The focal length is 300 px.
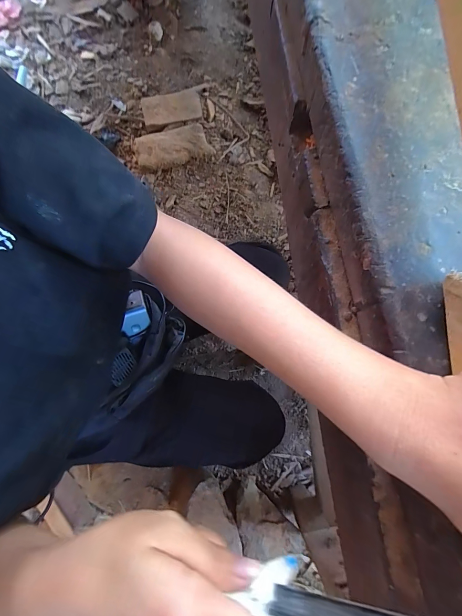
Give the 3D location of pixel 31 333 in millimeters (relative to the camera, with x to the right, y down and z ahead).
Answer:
(-148, 19, 221)

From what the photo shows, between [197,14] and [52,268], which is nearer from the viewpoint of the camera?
[52,268]

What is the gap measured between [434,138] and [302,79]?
0.115 meters

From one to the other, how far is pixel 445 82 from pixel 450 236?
11.3 centimetres

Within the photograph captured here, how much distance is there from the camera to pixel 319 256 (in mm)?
230

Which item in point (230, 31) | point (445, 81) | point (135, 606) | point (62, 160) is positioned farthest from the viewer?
point (230, 31)

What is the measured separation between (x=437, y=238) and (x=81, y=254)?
0.232 m

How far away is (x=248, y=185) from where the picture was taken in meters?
0.857

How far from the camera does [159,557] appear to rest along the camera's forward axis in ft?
0.475

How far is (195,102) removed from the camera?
2.859 ft

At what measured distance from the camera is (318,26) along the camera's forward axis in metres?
0.212

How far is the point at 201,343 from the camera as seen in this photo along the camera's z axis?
2.146ft

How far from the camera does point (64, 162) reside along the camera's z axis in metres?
0.184

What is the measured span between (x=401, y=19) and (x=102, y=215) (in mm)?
254

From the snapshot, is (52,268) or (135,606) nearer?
(135,606)

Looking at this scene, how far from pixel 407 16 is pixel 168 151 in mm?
733

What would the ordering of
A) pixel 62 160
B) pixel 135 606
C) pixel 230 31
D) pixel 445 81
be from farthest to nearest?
pixel 230 31 > pixel 445 81 > pixel 62 160 > pixel 135 606

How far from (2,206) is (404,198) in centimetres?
24.1

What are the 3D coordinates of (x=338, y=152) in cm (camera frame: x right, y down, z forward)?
(7.2, -10.4, 20.1)

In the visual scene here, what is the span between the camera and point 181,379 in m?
0.561

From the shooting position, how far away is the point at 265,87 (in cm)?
32.5

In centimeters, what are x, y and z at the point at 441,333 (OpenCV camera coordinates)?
(12.0, 1.5, 17.0)

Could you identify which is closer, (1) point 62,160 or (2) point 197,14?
(1) point 62,160
